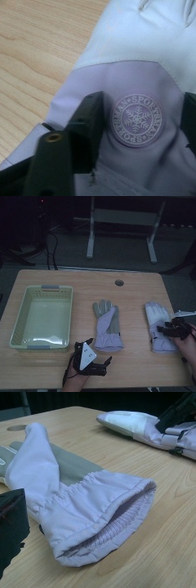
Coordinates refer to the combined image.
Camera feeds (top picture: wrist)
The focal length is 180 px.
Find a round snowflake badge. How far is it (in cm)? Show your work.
Position in the image: (136, 120)
Edge pixels: (136, 94), (136, 147)
Span in the image = 147 - 94 = 53 px
True span ~ 2.8 cm
Distance from the camera = focal length * true span / span in the image = 180 * 2.8 / 53 = 9.5 cm
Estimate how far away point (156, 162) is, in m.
0.09
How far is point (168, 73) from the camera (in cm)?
11.1
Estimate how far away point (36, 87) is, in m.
0.14
